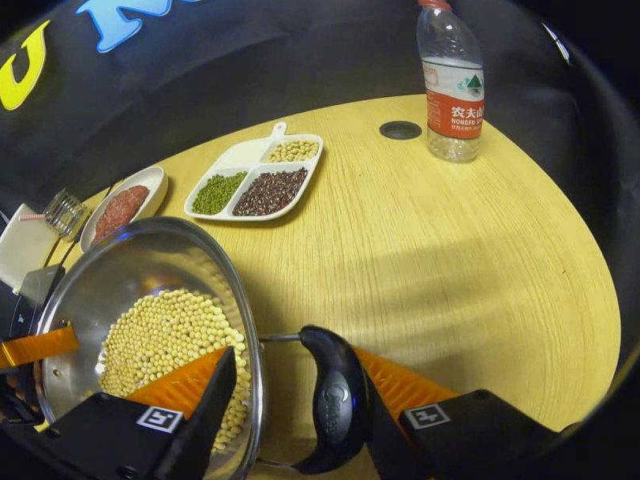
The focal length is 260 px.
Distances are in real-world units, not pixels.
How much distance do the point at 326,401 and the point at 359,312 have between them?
86mm

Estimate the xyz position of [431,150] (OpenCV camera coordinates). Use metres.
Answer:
(0.130, -0.115, 0.254)

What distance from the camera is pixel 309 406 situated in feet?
0.424

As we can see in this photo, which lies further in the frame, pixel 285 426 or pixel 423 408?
pixel 285 426

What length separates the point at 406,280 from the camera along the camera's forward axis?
0.175 meters

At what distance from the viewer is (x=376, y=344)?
0.150 m

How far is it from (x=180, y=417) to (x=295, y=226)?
0.654ft

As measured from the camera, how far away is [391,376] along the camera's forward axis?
0.104 metres

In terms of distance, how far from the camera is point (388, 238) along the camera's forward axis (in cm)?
20.2

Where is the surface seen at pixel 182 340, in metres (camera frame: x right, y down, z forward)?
(-0.110, 0.094, 0.170)

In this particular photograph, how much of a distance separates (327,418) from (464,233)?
17.9 centimetres

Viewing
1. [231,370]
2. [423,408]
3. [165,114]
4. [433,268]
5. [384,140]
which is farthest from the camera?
[165,114]

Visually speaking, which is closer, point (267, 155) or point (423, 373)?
point (423, 373)

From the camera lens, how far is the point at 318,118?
1.278ft

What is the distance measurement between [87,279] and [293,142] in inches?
12.70

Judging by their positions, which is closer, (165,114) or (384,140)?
(384,140)

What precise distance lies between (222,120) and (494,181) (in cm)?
47.0

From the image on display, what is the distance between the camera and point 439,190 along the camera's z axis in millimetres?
221

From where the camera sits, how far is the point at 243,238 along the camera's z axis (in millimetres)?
242

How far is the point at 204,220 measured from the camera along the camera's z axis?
28.0 cm

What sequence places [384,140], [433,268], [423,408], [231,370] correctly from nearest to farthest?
1. [423,408]
2. [231,370]
3. [433,268]
4. [384,140]

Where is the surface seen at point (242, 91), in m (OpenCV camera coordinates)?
(-0.131, -0.314, 0.376)

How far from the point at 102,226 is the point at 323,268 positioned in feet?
1.290
